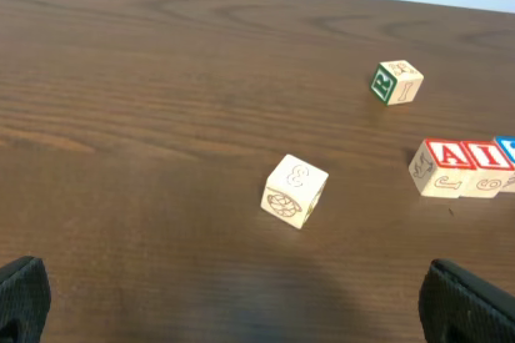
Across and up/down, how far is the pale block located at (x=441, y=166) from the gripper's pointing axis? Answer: Right by 145 mm; down by 69 mm
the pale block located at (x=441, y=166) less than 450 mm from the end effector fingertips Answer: Yep
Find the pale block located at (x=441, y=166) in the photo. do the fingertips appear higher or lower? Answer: Lower
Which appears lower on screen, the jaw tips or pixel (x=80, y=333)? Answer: Pixel (x=80, y=333)
